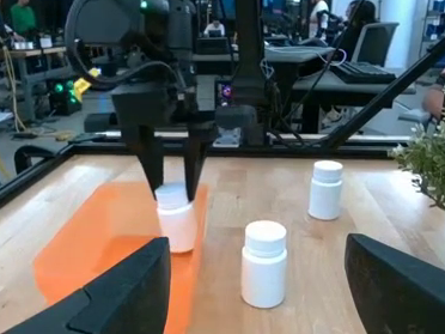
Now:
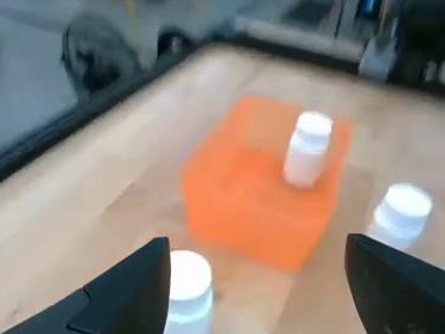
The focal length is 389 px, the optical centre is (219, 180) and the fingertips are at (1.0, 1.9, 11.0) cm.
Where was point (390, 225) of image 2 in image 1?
[256, 255]
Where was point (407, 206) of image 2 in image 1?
[264, 232]
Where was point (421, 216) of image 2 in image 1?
[278, 237]
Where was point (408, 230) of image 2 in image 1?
[272, 254]
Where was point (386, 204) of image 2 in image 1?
[248, 238]
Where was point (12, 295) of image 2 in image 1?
out of view
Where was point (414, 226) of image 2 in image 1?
[277, 250]
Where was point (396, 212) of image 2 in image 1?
[256, 241]
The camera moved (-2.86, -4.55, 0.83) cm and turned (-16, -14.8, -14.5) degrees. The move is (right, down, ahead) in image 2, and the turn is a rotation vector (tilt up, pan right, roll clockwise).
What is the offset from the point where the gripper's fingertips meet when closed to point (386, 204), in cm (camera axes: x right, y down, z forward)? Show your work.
Same point in image 1: (248, 238)
Lens distortion: small
With the camera's turn undone = (248, 238) rotated by (16, 14.8, 14.5) degrees = (350, 148)
Parallax in y = 148 - 204 = -56 px
Pixels from centre = 148 - 180 = -32 px
Depth = (focal length * move down - pixels from centre * move ahead) / parallax = (389 * (-4.55) - (-32) * 0.83) / (-56) = (-1769.95 - (-26.56)) / (-56) = -1743.39 / (-56) = 31.1 cm
Right of the camera = (x - centre x) * depth / focal length = (386 - 219) * 31.1 / 389 = 13.4 cm
Down from the camera = (y - centre y) * depth / focal length = (204 - 180) * 31.1 / 389 = 1.9 cm
From the fingertips = (right, down, depth) - fingertips = (13.4, 1.9, 31.1) - (1.0, 1.9, 11.0) = (12.4, 0.0, 20.1) cm
Between the fingers? no
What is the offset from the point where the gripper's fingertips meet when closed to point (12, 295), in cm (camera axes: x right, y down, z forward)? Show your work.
Same point in image 1: out of view, so can't triangulate
Estimated depth ≈ 29.3 cm
Right of the camera ≈ -15.8 cm
Down from the camera ≈ 8.7 cm
From the fingertips = (right, down, depth) - fingertips = (-15.8, 8.7, 29.3) - (1.0, 1.9, 11.0) = (-16.8, 6.8, 18.3) cm
Between the fingers? no
